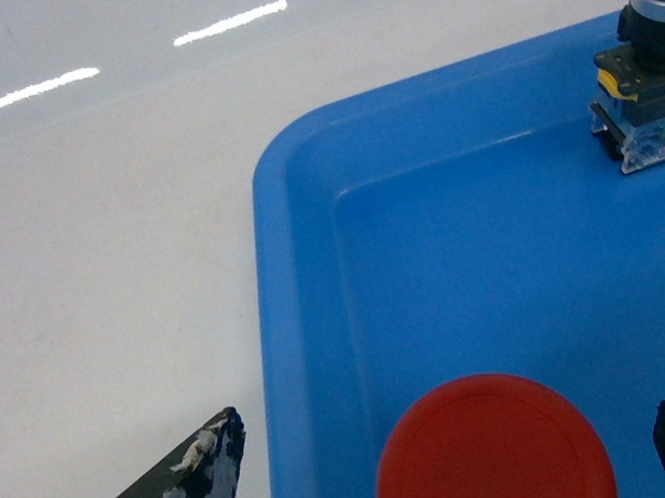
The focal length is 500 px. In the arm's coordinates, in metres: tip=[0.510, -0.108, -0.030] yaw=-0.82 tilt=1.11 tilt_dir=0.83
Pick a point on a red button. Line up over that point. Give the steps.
Red button: at (497, 488)
Spot straight below the gripper: (451, 425)
Error right in the image ~ 0.008 m
Error up in the image ~ -0.015 m
Image right, in the arm's axes = (cos(yaw), sin(yaw)) = (cos(-0.82), sin(-0.82)) = (0.682, -0.731)
Image up, in the arm's axes = (-sin(yaw), cos(yaw)) = (0.731, 0.682)
Move = error right * image right + error up * image up = 0.008 * (0.682, -0.731) + (-0.015) * (0.731, 0.682) = (-0.006, -0.016) m
New position = tip + move = (0.510, -0.108) + (-0.006, -0.016) = (0.504, -0.124) m
Length of the move = sqrt((-0.006)**2 + (-0.016)**2) = 0.017 m
Lined up already (within 0.02 m)? 0.017 < 0.02, so yes
